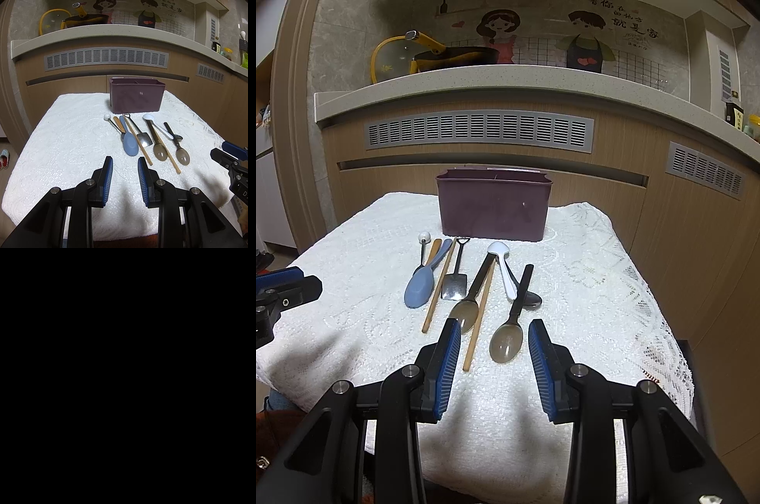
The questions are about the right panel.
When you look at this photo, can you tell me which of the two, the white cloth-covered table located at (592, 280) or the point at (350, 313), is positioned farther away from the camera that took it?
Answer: the white cloth-covered table located at (592, 280)
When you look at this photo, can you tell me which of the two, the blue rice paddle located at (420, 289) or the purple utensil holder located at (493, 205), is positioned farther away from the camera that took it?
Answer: the purple utensil holder
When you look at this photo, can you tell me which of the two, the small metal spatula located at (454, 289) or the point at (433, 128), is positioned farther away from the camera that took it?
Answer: the point at (433, 128)
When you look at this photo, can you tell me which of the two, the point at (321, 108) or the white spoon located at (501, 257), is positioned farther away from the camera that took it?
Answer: the point at (321, 108)
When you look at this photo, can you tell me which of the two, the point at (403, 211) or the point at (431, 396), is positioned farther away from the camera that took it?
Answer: the point at (403, 211)
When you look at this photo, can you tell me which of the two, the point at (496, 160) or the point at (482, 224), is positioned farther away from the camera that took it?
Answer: the point at (496, 160)
